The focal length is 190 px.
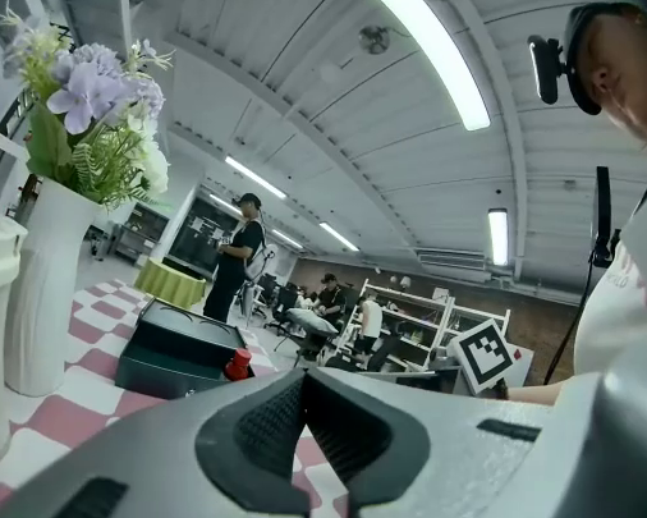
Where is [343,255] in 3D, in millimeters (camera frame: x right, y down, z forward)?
(521, -103, 5077)

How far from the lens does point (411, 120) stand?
166.6cm

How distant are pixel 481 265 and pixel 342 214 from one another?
286.1 centimetres

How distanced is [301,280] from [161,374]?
4.929 meters

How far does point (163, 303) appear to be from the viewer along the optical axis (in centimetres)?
38.4

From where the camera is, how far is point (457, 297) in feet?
11.587

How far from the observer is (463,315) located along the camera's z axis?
10.090 ft

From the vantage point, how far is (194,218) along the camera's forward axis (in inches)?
175.41

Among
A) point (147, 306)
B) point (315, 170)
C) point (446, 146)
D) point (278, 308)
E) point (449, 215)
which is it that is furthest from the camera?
point (278, 308)

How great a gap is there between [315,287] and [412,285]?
2.314 metres

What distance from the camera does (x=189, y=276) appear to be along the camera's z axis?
157.4cm

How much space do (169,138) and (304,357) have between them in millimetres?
5286

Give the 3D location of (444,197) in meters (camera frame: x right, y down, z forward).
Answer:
(1.659, -0.850, 2.429)

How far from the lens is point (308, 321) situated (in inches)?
103.96

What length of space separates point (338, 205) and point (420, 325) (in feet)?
9.646

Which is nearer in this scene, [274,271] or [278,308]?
[278,308]

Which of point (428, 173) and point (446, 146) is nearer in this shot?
point (446, 146)

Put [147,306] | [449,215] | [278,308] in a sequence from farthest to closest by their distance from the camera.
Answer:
1. [278,308]
2. [449,215]
3. [147,306]

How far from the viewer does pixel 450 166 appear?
194.7 cm

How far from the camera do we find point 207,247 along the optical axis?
4758 millimetres

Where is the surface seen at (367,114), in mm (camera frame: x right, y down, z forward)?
(491, -1524, 1797)

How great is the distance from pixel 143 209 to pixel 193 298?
352.1 cm

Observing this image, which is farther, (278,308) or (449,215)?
(278,308)
